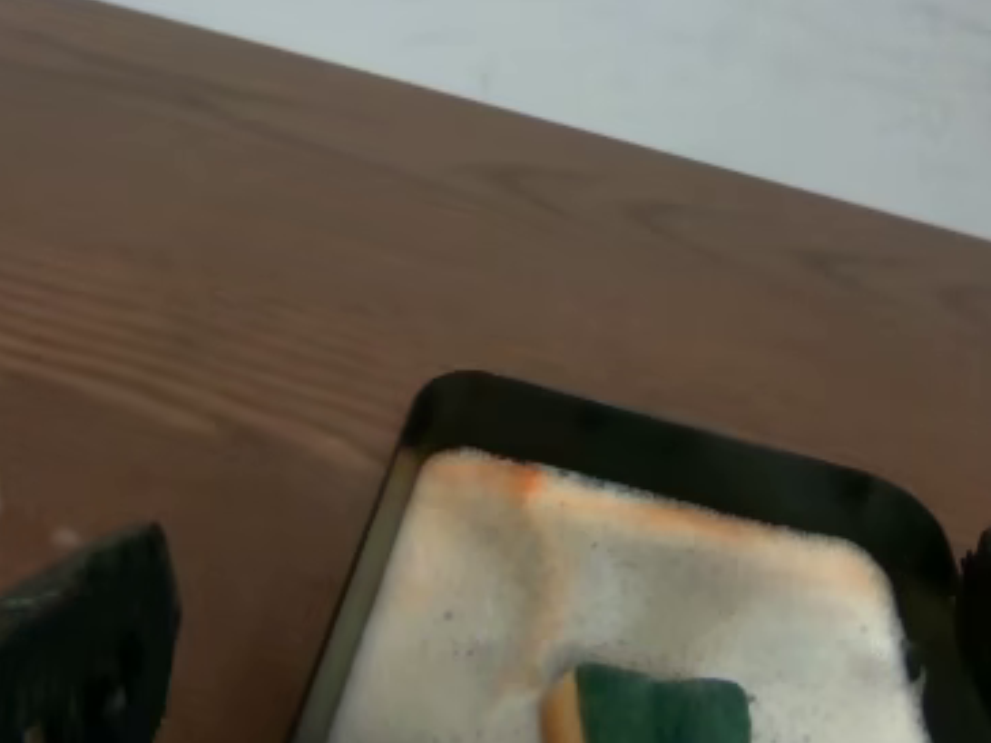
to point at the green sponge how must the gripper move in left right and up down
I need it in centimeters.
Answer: 1.0 to the right, then 13.2 down
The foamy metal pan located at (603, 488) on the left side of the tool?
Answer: No.
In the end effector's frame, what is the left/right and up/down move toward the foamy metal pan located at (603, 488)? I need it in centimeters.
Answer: 1.2 to the right, then 14.4 down
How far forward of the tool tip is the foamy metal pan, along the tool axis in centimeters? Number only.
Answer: 18.2
